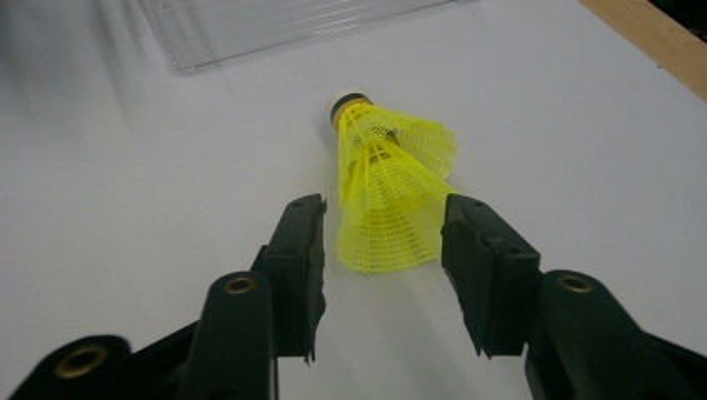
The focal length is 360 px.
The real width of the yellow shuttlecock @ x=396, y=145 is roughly 4.8 cm.
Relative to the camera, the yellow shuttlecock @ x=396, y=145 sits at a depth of 17.5 cm.
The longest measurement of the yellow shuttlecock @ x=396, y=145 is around 8.2 cm.
